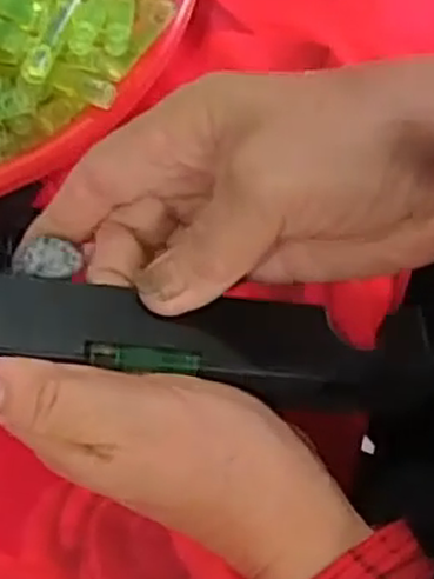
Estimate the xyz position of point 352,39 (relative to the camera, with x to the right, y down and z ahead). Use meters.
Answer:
(0.060, -0.111, 0.410)

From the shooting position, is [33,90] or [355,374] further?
[33,90]

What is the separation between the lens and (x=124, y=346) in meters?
0.284

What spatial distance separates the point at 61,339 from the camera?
0.917 ft

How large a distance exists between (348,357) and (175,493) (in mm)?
74

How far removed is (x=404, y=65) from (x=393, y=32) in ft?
0.529

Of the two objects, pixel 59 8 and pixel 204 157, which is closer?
pixel 204 157

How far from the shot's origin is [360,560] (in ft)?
0.899

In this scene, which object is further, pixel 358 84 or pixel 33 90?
pixel 33 90

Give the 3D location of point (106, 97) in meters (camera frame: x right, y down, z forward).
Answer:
(-0.043, -0.074, 0.354)

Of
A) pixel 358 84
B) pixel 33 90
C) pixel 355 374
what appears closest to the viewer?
pixel 358 84

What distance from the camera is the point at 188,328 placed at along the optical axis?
288mm

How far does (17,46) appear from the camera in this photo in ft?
1.154

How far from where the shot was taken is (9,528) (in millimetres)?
333

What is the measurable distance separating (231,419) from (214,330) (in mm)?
32

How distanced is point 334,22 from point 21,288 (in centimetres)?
20.9

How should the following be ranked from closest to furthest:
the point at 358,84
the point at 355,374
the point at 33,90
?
the point at 358,84 → the point at 355,374 → the point at 33,90

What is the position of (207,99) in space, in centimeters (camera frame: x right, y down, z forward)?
(-0.3, -5.7, 27.5)

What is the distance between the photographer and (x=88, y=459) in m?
0.268

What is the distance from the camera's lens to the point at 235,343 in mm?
290

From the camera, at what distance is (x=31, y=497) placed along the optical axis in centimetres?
33.7
